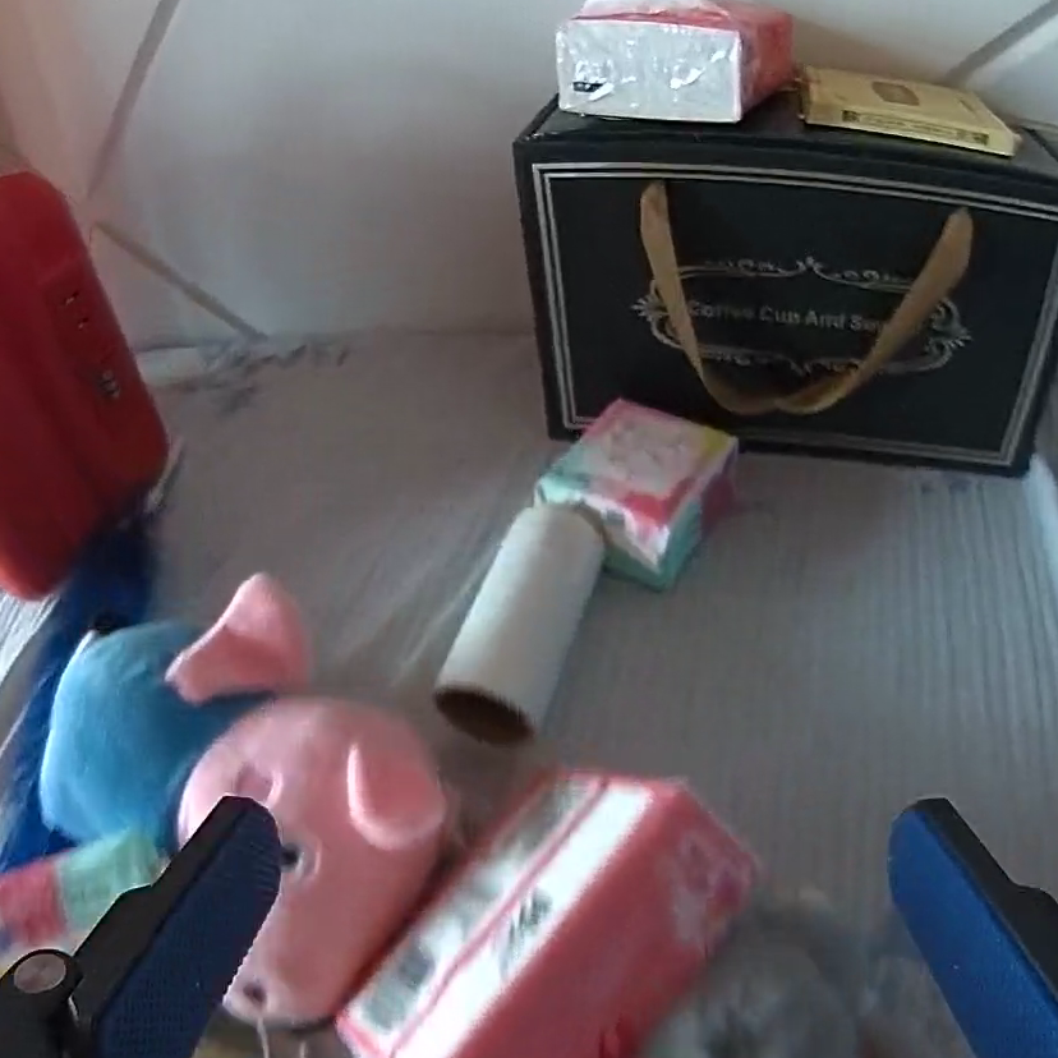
To approach the pastel pack at (645, 487) from the side away from the pig plush at (320, 795), do I come in from the left or right, in the camera view? right
With only leftward moves allowed in the camera's view, which of the pig plush at (320, 795) or the pink tissue pack at (562, 971) should be moved to close the gap between them? the pink tissue pack
Say someone nudges the black gift box at (804, 283) straight toward the middle of the picture. Would it slide left or right? left
